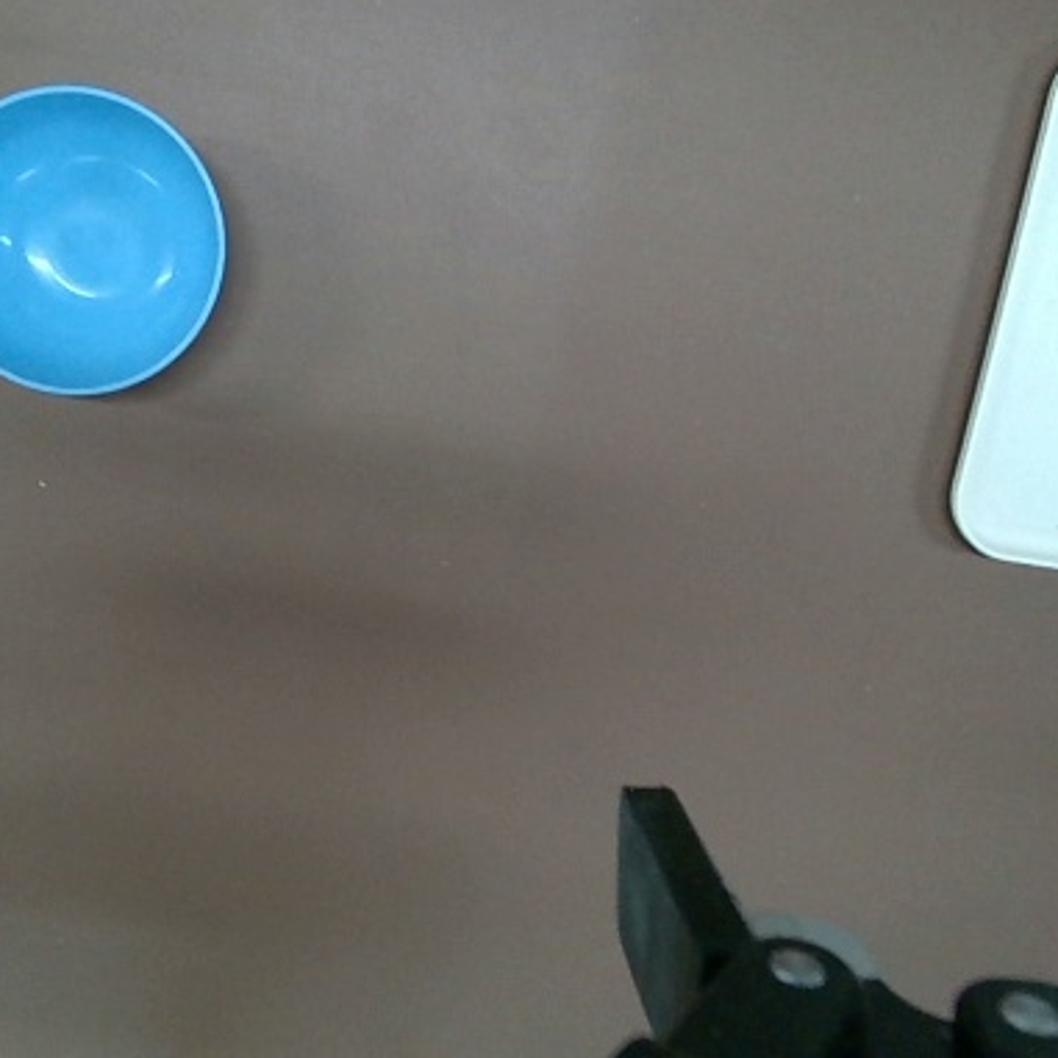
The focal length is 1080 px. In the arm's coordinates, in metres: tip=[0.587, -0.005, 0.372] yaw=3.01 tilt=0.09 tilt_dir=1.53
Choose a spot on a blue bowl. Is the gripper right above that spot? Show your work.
Blue bowl: at (70, 212)
Where the gripper would land: (346, 393)
Error right in the image ~ -0.129 m
Error up in the image ~ 0.092 m
Image right, in the arm's axes = (cos(yaw), sin(yaw)) = (cos(3.01), sin(3.01)) = (-0.991, 0.131)
Image up, in the arm's axes = (-sin(yaw), cos(yaw)) = (-0.131, -0.991)
Move = error right * image right + error up * image up = -0.129 * (-0.991, 0.131) + 0.092 * (-0.131, -0.991) = (0.116, -0.108) m
New position = tip + move = (0.587, -0.005) + (0.116, -0.108) = (0.703, -0.113) m
Length of the move = sqrt(0.116**2 + (-0.108)**2) = 0.158 m
Lined up (within 0.02 m)? 0.158 >= 0.02, so no
